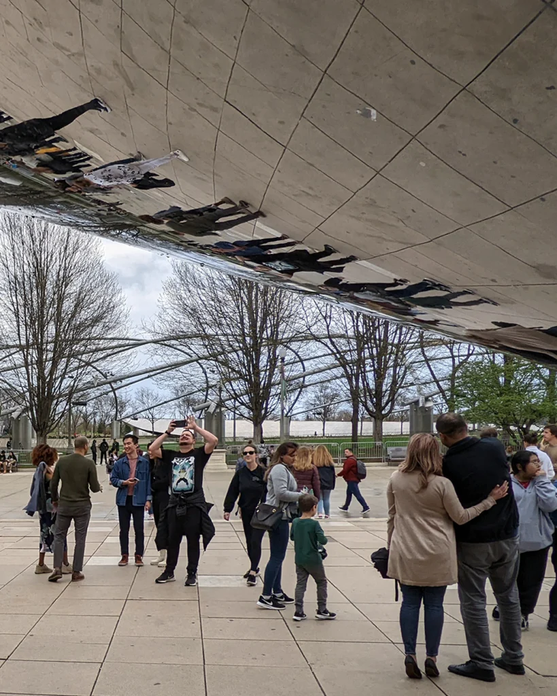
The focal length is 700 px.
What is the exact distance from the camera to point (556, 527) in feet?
18.6

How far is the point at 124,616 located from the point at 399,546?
2.68m

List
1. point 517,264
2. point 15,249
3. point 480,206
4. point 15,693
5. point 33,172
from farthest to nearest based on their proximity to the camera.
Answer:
point 15,249 > point 15,693 > point 33,172 > point 517,264 > point 480,206

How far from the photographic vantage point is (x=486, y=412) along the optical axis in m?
25.0

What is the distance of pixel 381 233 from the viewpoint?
8.59ft

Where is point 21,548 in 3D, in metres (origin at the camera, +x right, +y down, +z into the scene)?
(-3.49, 2.72, 9.45)

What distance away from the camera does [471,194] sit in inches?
80.7

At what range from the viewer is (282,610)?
6.04 meters

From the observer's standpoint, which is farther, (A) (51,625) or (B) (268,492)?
(B) (268,492)

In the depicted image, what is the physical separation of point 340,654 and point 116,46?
165 inches

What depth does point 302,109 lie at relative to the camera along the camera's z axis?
1995 mm

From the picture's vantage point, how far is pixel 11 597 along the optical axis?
6.43 m

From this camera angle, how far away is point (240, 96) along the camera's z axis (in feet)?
6.72

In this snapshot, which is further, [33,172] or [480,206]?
[33,172]

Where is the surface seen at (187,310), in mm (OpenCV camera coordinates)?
(-3920, -1624, 29969)

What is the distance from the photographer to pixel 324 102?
193 cm

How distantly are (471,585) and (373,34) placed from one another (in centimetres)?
349

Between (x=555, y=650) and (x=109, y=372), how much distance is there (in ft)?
139

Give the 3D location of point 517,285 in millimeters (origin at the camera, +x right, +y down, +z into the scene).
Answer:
(937, -244, 2727)

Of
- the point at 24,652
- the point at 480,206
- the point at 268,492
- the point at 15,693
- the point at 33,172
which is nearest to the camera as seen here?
the point at 480,206

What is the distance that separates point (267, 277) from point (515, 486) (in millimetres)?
2658

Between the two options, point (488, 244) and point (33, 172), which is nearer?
point (488, 244)

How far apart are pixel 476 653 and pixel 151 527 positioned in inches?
320
